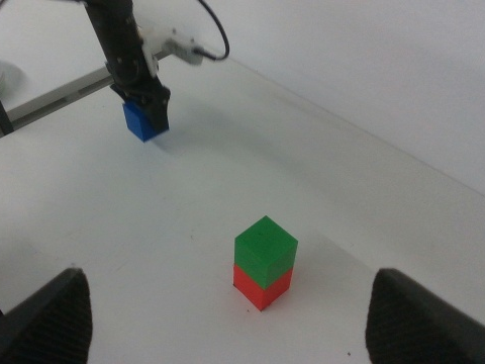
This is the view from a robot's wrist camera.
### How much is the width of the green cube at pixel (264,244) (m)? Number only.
0.066

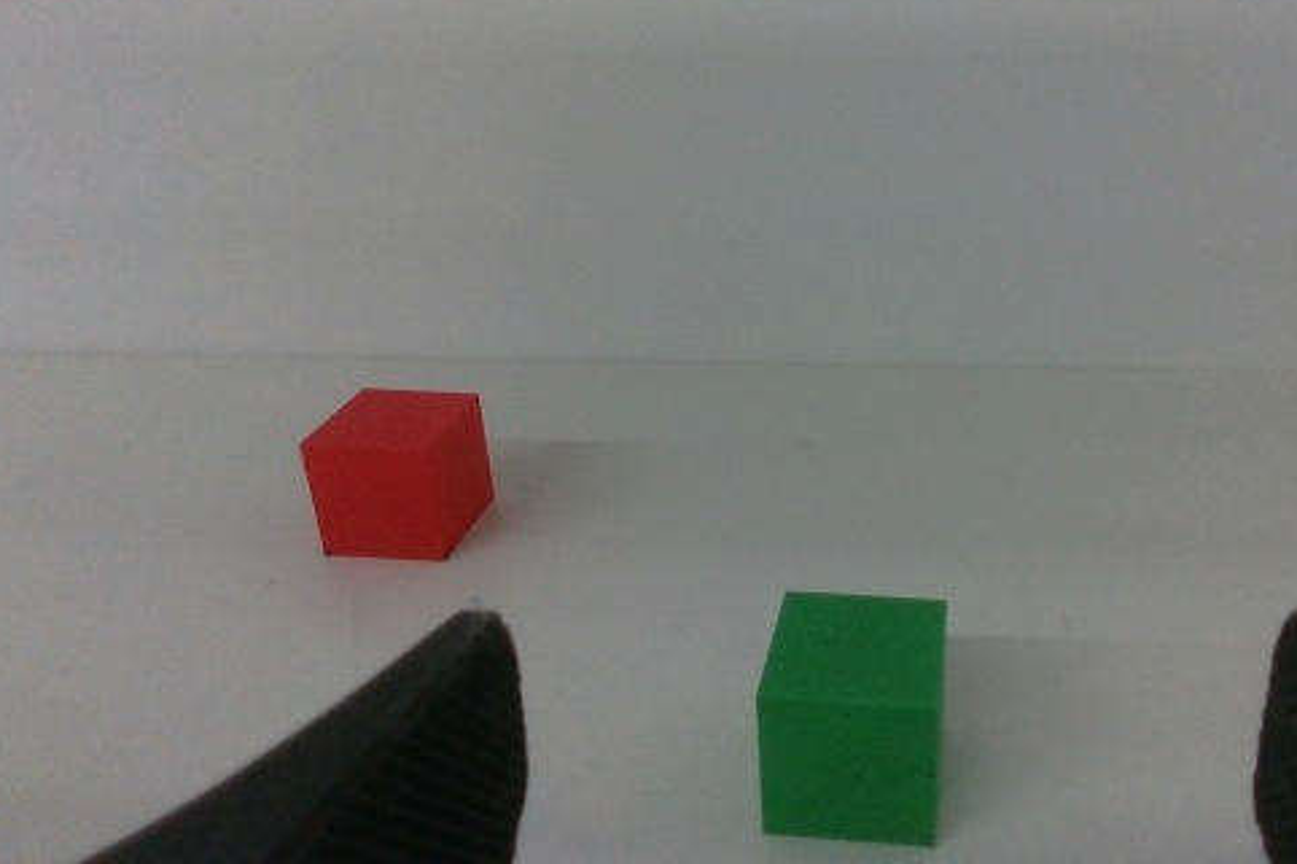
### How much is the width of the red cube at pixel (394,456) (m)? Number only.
0.071

